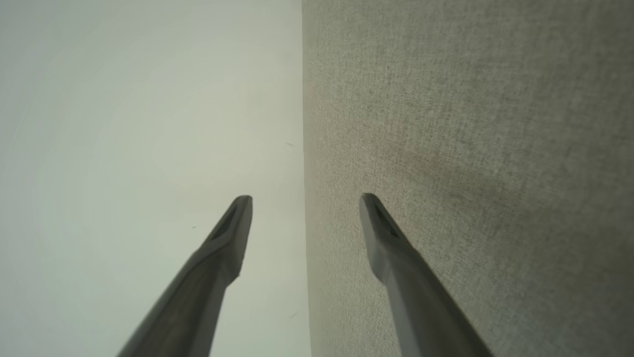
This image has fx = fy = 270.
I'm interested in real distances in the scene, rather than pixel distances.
- the spot at (293, 10) ↔ the spot at (440, 92) distance: 460 mm
- the spot at (35, 277) camera distance: 568 mm
- distance the spot at (215, 285) to the spot at (31, 309): 884 mm
